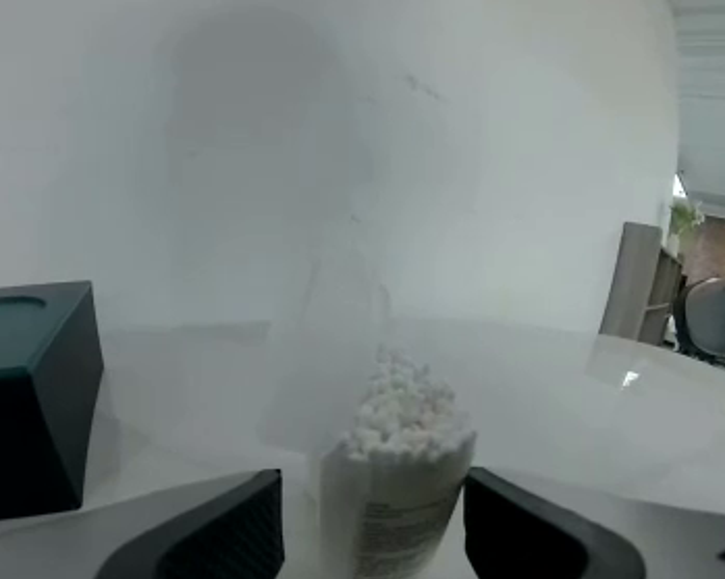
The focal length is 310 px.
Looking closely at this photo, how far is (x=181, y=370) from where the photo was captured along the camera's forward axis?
22.4cm

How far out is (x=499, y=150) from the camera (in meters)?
0.471

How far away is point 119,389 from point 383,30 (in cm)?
45.4

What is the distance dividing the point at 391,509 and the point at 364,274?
1.104 ft

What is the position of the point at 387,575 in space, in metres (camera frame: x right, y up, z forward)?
(0.006, -0.086, 0.072)

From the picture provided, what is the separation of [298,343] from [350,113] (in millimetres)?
260

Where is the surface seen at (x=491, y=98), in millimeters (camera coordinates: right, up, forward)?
(198, 306, 438)

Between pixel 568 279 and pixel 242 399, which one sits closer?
pixel 242 399

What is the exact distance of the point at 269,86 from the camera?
0.286 m

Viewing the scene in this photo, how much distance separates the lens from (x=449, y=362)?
30.8cm

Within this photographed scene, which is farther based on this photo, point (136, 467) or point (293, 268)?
point (293, 268)

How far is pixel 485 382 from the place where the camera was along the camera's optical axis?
268mm

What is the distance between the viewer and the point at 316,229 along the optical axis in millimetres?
349

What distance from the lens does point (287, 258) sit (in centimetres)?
34.0

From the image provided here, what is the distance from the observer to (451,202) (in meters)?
0.444

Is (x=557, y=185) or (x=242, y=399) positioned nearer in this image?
(x=242, y=399)

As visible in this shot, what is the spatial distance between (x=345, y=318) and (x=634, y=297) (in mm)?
994

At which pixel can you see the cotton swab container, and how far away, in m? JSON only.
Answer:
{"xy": [389, 524], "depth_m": 0.067}
